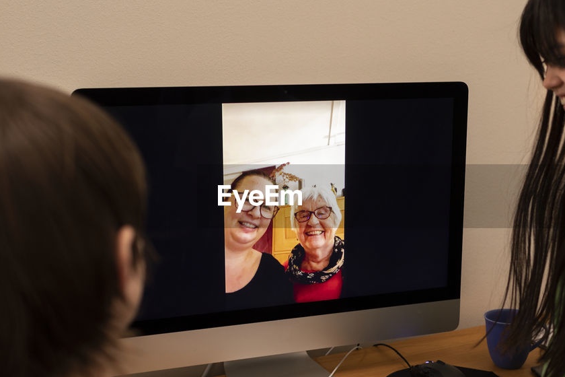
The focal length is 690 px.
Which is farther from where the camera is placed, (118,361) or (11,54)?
(11,54)

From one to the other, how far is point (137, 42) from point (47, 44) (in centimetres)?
17

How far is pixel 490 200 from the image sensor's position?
177 centimetres

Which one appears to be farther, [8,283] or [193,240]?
[193,240]

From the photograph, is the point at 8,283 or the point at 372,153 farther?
the point at 372,153

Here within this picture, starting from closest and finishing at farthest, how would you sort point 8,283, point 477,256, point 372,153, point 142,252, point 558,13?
1. point 8,283
2. point 142,252
3. point 558,13
4. point 372,153
5. point 477,256

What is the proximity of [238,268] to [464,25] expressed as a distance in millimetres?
847

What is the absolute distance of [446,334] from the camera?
5.56 feet

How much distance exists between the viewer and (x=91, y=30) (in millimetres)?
1356

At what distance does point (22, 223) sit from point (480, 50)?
4.60 feet

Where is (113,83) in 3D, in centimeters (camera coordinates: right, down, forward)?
(-33, -21, 139)

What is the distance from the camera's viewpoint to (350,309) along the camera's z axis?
4.66 ft

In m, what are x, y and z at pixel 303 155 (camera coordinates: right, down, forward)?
(0.04, -0.06, 1.32)

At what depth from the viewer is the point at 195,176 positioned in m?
1.26

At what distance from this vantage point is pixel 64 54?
135cm

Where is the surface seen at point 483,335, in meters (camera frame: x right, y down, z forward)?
(0.50, 0.37, 1.68)

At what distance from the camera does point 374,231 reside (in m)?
1.41

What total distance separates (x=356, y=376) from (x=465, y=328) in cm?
47

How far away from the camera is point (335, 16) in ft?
5.05

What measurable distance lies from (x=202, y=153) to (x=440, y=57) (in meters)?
0.71

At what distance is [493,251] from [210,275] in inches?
33.8

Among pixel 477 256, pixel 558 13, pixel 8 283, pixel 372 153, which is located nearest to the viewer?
pixel 8 283

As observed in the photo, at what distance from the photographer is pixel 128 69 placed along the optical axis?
139 cm
